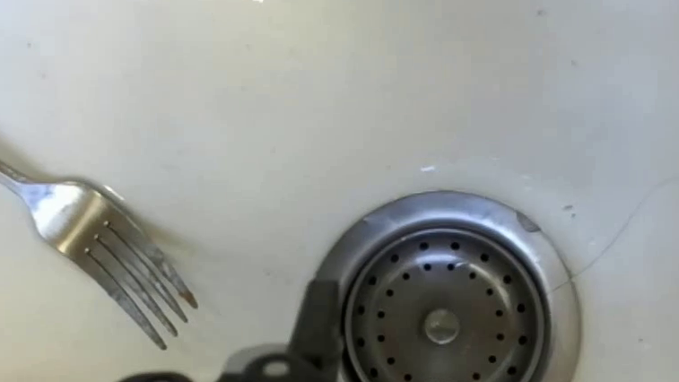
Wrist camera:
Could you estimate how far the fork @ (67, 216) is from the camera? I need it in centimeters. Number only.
25.1

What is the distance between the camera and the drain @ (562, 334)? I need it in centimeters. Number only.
25.6

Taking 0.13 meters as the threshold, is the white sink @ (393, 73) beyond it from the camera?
yes

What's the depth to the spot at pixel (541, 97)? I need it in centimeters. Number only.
25.3

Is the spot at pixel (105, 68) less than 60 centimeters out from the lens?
yes

